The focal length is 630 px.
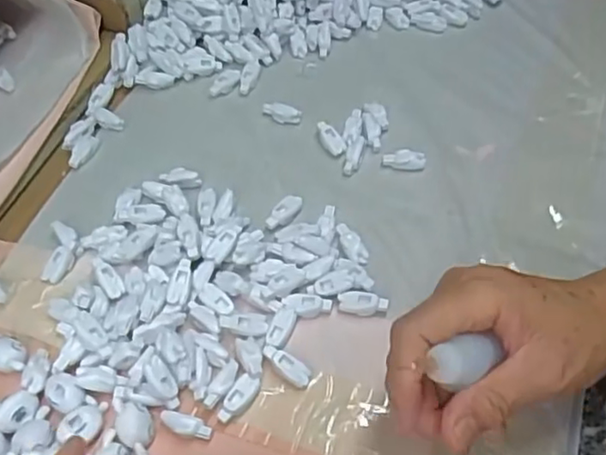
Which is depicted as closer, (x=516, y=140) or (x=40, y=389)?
(x=40, y=389)

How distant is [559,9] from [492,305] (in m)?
0.355

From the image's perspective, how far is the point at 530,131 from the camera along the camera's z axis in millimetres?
448

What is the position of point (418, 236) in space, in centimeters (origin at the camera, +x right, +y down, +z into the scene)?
(7.4, 0.6, 40.1)

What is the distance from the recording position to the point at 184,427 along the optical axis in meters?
0.327

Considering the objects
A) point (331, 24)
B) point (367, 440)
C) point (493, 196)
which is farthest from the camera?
point (331, 24)

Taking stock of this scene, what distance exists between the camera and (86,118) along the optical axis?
0.462m

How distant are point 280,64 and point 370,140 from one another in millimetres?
109

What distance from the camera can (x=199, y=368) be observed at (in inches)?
13.49

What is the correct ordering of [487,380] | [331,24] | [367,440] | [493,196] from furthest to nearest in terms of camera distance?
[331,24]
[493,196]
[367,440]
[487,380]

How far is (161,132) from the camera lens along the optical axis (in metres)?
0.457

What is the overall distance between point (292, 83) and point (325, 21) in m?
0.068

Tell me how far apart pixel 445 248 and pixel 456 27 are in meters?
0.212

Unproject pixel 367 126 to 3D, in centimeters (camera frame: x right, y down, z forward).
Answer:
(4.6, -7.1, 44.4)

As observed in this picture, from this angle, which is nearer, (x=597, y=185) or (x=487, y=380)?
(x=487, y=380)

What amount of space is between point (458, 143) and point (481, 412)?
227 millimetres

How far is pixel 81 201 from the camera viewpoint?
431mm

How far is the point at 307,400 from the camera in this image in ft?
1.119

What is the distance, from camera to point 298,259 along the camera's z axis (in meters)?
0.380

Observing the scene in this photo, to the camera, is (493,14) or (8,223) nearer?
(8,223)

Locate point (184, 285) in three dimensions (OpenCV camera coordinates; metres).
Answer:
(-0.069, 0.034, 0.366)

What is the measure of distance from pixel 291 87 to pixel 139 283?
0.637 feet

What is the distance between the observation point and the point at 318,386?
344 mm
